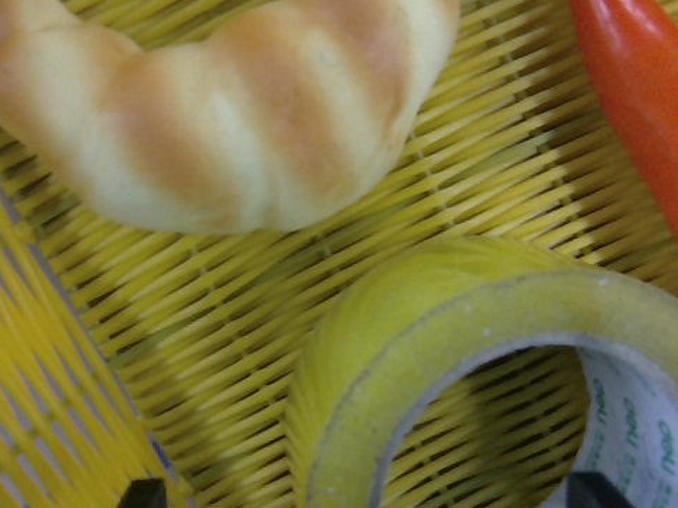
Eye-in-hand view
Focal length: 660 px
> Now find how far pixel 19,369 is from pixel 459,250. In cm, please. Tell me briefly.
Looks like 11.5 cm.
> Along the viewing direction, how far away is pixel 459,250? In cm, please. Tell me briefly.
Maybe 17.3 cm.
> For this photo, is pixel 331,30 or pixel 256,419 closer to the camera? Answer in a sentence.
Pixel 331,30 sits closer.
> When you look at this photo, can you tell me which of the two, pixel 19,369 or pixel 259,388, is positioned farther away from the camera that took it? Answer in a sentence.
Pixel 259,388 is further away.
